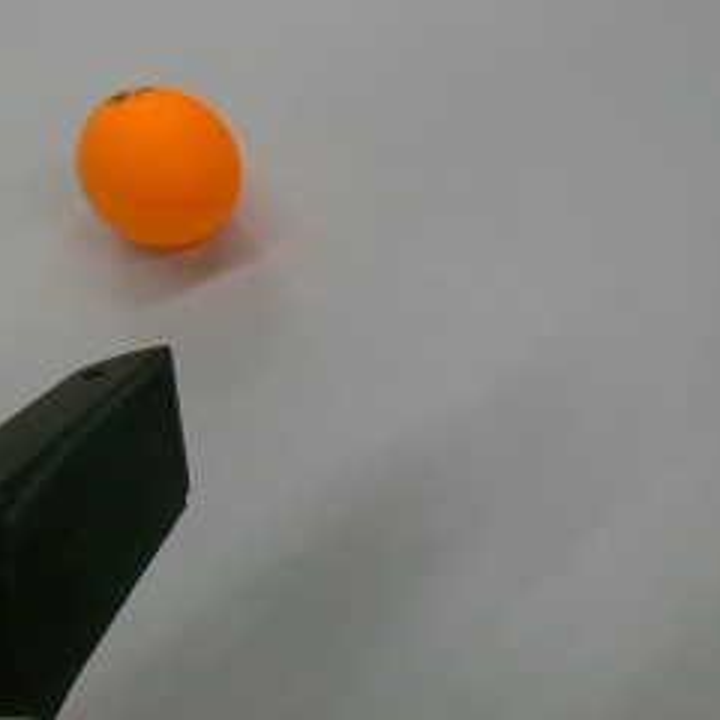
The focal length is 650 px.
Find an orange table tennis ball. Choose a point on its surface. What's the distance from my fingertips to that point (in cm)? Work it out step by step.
Where the fingertips would meet: pixel (493, 372), depth ≈ 11.2 cm
Orange table tennis ball: pixel (157, 157), depth ≈ 15.5 cm
Ahead = object depth − fingertip depth = 15.5 − 11.2 = 4.3 cm
Right of the fingertips ≈ -7.6 cm
Down from the fingertips ≈ -5.0 cm
Total distance = √(ahead² + right² + down²) = √(4.3² + (-7.6)² + (-5.0)²) = 10.1 cm
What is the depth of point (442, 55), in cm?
25.1
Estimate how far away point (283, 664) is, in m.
0.132
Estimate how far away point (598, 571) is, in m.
0.152
